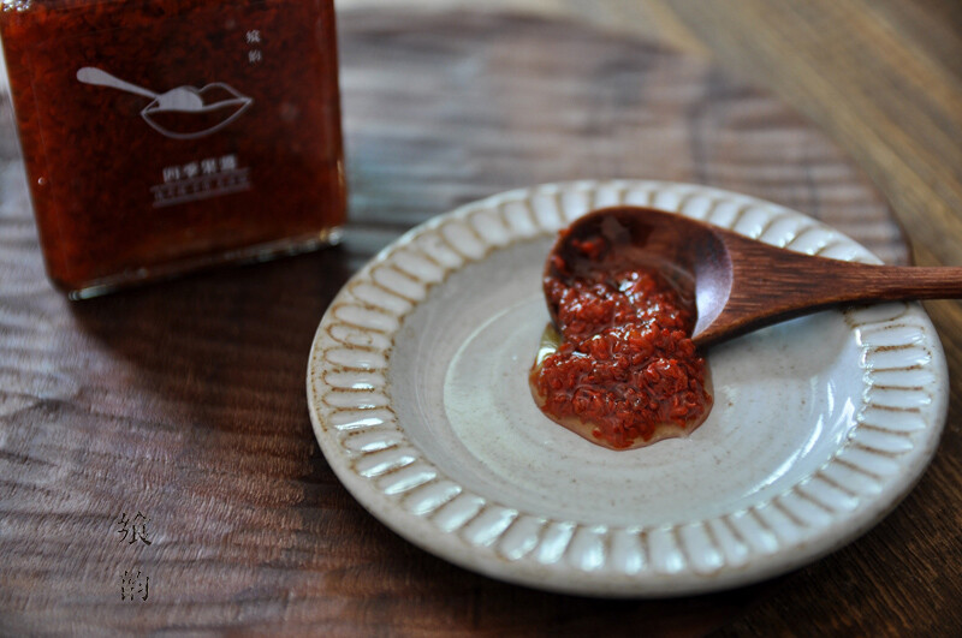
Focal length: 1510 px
In this picture, how far from the camera is the ceramic plate at (x=577, y=494) (millimeters)?
From the lens, the ceramic plate at (x=577, y=494) is about 354 millimeters away.
Estimate the camera's range to the point at (x=116, y=81). Answer in millimeters.
The camera is separated from the point at (x=116, y=81) by 382 millimeters.
What distance separates the point at (x=694, y=286) from the camera (millimeters)?
The estimated depth of the point at (x=694, y=286) from the camera is 408 millimeters.
What's the spatial distance between the point at (x=116, y=81) and the ceramic plate at (x=577, y=494) (millimeters)?
Measured in 3D, the distance from the point at (x=116, y=81) to the ceramic plate at (x=577, y=494) is 156 millimeters.
Tell me the distance from the viewpoint to the point at (x=166, y=347). Answer in millimeters.
The camera sees the point at (x=166, y=347) at a depth of 406 millimeters.
Depth of the point at (x=59, y=238) from the viewer (millimeters)?
In this image, the depth of the point at (x=59, y=238) is roughly 401 millimeters.
